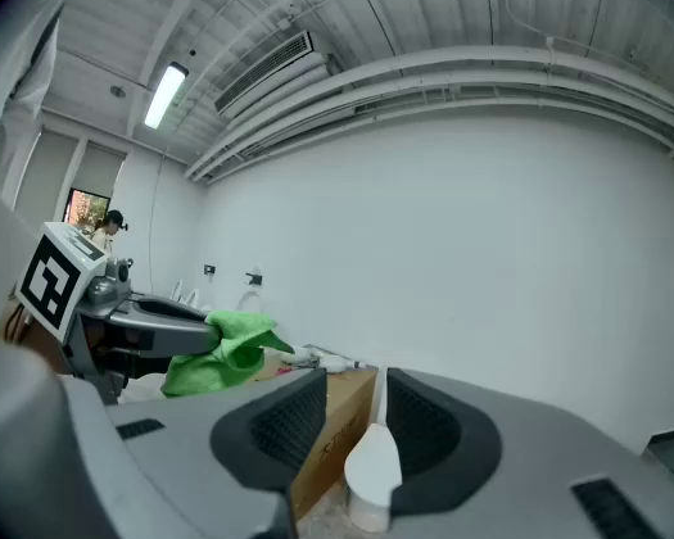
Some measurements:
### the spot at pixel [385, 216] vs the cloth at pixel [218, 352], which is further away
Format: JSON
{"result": "spot at pixel [385, 216]"}

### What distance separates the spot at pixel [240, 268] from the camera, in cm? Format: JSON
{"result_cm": 216}

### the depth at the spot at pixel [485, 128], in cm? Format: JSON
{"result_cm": 98}

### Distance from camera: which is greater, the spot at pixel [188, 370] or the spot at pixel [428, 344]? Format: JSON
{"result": "spot at pixel [428, 344]"}

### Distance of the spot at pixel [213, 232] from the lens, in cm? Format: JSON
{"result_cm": 272}

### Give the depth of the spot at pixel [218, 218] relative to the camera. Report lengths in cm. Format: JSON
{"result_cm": 269}

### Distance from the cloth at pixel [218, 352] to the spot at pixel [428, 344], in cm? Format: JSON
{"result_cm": 116}

